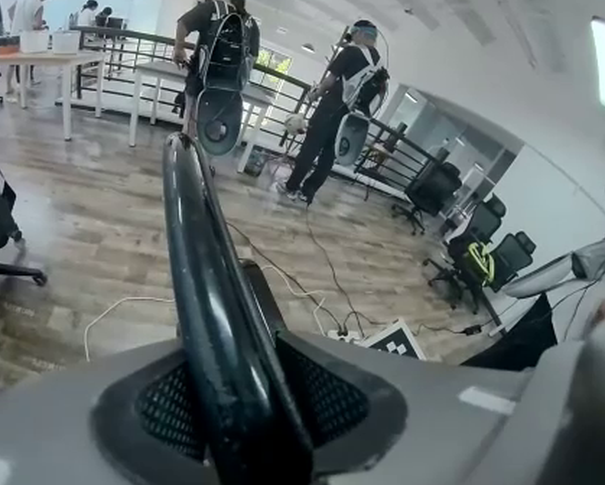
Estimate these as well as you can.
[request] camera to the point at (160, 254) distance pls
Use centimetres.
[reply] approx. 103.0 cm
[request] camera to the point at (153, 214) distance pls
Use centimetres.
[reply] approx. 117.4 cm
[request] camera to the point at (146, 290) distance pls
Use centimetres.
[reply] approx. 86.1 cm
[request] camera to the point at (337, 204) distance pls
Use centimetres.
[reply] approx. 263.5 cm
